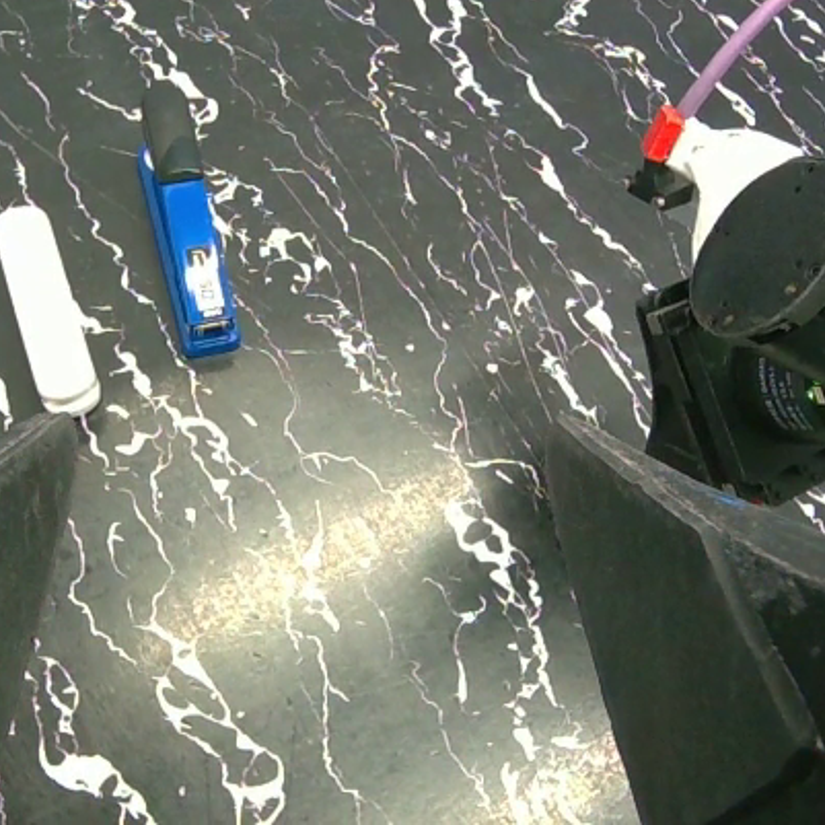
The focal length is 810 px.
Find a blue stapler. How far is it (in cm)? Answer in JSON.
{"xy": [192, 254], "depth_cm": 43.0}
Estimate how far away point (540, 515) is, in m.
0.429
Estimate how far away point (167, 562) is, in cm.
39.5
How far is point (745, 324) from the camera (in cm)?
23.3
